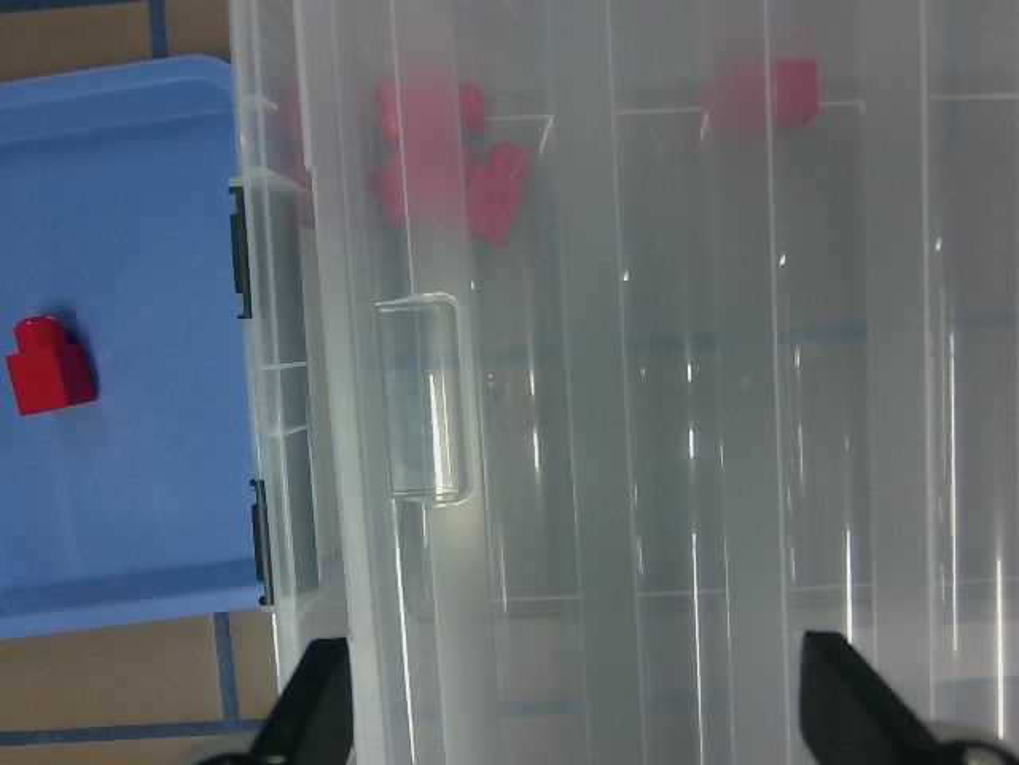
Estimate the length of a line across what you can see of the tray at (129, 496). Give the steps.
Real size ≈ 33.4 cm
Edge pixels: (107, 67), (130, 621)
Size in the image = √((130 − 107)² + (621 − 67)²) = 554 px
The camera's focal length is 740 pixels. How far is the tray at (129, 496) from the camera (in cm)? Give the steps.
Distance from the camera = focal length × real size ÷ size in the image = 740 × 33.4 ÷ 554 = 44.6 cm
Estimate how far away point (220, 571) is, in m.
0.474
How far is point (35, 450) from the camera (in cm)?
47.7
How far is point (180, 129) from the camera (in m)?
0.456
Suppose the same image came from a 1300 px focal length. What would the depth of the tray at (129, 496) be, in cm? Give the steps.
Distance from the camera = focal length × real size ÷ size in the image = 1300 × 33.4 ÷ 554 = 78.4 cm
